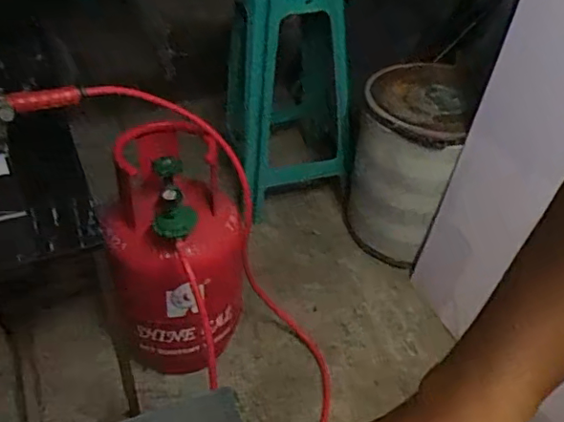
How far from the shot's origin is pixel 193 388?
1381 mm

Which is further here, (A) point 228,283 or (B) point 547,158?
(B) point 547,158

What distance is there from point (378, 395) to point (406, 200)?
0.513m

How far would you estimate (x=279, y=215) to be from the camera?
6.022 ft

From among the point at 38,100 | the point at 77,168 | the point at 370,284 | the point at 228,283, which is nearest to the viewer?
the point at 38,100

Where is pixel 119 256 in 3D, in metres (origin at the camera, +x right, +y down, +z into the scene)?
(-0.308, 0.086, 1.090)

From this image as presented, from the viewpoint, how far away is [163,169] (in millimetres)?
1164

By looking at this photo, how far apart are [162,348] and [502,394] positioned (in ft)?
3.537

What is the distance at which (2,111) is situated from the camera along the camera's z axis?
0.931 m

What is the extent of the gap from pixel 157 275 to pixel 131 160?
0.757ft

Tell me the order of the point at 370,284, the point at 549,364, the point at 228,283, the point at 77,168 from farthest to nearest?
the point at 370,284 → the point at 228,283 → the point at 77,168 → the point at 549,364

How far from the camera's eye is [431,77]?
69.83 inches

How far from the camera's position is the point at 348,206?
1898mm

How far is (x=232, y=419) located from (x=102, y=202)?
76.4 centimetres

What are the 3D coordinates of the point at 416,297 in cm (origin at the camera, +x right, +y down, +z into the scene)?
(38.2, 24.6, 164.0)

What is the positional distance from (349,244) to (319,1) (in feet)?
2.365

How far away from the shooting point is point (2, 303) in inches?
53.08

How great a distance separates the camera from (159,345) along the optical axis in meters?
1.288

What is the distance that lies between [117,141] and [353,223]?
0.972m

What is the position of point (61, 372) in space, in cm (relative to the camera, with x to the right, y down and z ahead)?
(-51.5, 37.9, 135.0)

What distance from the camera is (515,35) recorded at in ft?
4.240

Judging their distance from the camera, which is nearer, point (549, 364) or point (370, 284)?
point (549, 364)
